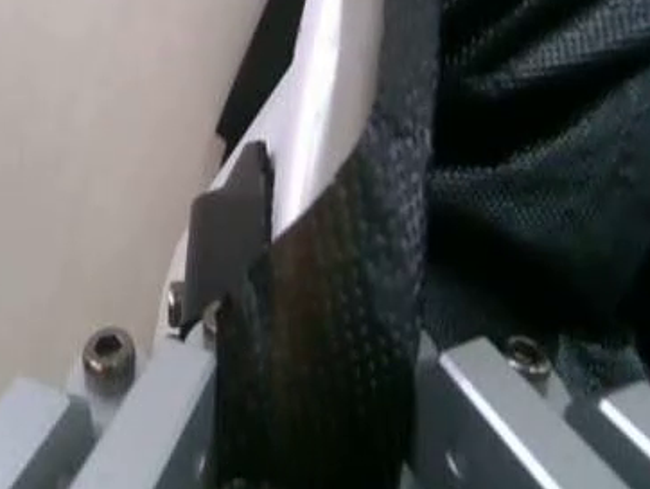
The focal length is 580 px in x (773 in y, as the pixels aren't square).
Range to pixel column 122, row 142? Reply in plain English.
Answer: Roughly 37.0 cm from the viewpoint.
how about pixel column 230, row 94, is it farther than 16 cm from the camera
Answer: yes
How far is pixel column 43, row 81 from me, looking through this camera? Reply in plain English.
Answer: Its depth is about 33.8 cm.
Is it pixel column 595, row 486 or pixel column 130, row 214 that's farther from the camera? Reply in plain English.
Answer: Pixel column 130, row 214 is further.
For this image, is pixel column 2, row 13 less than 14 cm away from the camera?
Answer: no
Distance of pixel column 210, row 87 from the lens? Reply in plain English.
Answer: Approximately 36.7 cm.
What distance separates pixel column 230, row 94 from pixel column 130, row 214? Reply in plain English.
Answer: They're about 9.9 cm apart.
